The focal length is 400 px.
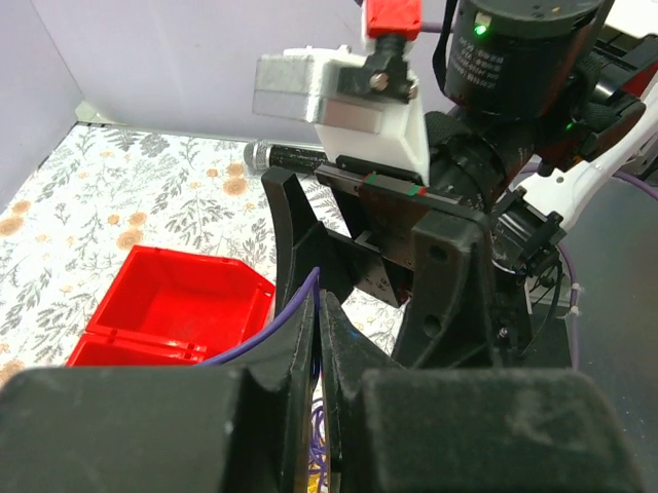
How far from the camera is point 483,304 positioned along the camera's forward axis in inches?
6.53

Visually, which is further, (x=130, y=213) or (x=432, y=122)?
(x=130, y=213)

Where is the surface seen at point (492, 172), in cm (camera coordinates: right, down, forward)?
(8.9, -4.0, 20.8)

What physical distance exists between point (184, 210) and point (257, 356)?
59.6 centimetres

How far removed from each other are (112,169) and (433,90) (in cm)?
55.7

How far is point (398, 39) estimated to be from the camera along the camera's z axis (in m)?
0.14

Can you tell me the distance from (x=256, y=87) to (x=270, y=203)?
0.224 ft

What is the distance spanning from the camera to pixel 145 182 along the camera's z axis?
2.219 feet

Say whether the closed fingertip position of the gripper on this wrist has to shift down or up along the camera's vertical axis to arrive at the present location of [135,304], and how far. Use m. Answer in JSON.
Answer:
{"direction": "down", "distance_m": 0.050}

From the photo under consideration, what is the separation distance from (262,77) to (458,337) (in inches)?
5.46

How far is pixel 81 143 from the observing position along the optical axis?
73.9cm

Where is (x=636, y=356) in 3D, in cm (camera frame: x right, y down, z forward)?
(38.4, 13.0, 48.4)

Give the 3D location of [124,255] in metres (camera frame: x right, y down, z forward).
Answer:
(-0.287, 0.007, 0.587)

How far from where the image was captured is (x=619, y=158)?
0.39 metres

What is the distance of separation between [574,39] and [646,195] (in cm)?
63.2

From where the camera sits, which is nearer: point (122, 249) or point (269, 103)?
point (269, 103)

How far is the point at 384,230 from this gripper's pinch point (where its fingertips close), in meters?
0.06

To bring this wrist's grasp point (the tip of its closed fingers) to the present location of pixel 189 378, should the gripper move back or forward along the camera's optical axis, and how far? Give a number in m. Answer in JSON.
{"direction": "back", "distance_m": 0.115}

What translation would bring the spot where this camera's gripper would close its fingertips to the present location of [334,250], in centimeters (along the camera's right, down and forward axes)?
(1.0, -1.8, 9.2)

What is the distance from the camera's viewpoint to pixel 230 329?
51.4 centimetres

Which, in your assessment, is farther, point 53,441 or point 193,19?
point 193,19

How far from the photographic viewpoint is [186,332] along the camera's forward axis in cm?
51.3

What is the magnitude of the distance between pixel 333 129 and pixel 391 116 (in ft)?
0.11

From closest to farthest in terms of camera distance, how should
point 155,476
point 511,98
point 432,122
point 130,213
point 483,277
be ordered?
point 155,476 < point 483,277 < point 511,98 < point 432,122 < point 130,213

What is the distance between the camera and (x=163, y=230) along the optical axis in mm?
614

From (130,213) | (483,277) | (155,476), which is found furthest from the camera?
(130,213)

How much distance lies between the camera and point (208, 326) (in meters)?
0.52
